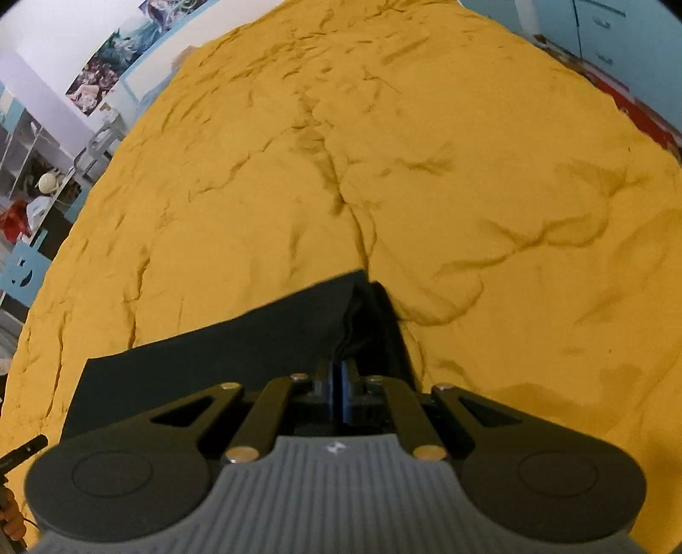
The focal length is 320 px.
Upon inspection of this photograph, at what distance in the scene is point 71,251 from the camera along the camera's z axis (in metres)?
0.754

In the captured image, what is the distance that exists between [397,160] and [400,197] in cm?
5.3

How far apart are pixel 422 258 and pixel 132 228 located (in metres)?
0.639

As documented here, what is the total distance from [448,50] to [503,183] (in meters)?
0.373

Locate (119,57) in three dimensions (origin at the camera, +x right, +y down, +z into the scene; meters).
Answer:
(-1.348, -1.411, 1.210)

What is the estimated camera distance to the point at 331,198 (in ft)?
0.930

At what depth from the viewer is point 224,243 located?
13.24 inches

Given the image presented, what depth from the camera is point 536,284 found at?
157 millimetres

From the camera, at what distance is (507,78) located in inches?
11.56

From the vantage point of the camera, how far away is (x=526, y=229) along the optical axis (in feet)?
0.576

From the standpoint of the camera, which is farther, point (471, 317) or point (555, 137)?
point (555, 137)

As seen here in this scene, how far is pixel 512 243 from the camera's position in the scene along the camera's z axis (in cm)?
17.8

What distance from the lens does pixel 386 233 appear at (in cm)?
23.4

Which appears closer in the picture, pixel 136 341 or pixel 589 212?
pixel 589 212

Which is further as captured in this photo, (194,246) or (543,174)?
(194,246)

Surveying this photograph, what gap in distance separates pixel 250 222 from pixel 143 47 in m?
1.912

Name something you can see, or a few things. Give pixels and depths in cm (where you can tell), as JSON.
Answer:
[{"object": "wrinkled mustard-yellow bedspread", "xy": [469, 171], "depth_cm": 22.4}, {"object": "black fabric pants", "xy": [264, 341]}]

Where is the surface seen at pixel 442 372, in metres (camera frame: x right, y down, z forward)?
(0.056, 0.047, 0.162)
